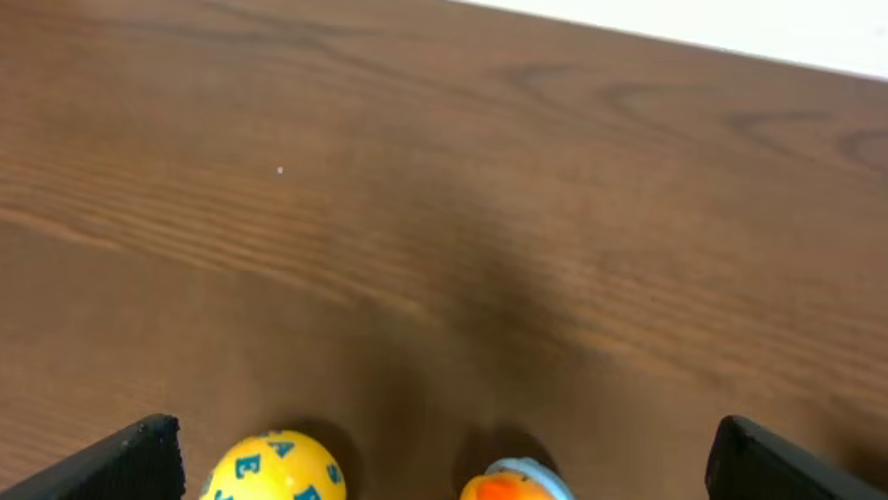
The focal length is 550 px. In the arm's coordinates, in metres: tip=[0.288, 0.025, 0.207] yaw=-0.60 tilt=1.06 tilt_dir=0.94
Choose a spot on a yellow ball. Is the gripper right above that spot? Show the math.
Yellow ball: at (273, 497)
Going straight down, the gripper lands: below the image
Offset right in the image ≈ -0.057 m
Offset up in the image ≈ 0.019 m
Image right, in the arm's axes = (cos(yaw), sin(yaw)) = (cos(-0.60), sin(-0.60)) = (0.825, -0.565)
Image up, in the arm's axes = (-sin(yaw), cos(yaw)) = (0.565, 0.825)
Move = offset right * image right + offset up * image up = -0.057 * (0.825, -0.565) + 0.019 * (0.565, 0.825) = (-0.036, 0.048) m
Target = tip + move = (0.288, 0.025) + (-0.036, 0.048) = (0.252, 0.073) m
Length of the move = sqrt((-0.036)^2 + 0.048^2) = 0.060 m
Lined up (within 0.02 m)? 0.060 >= 0.02, so no
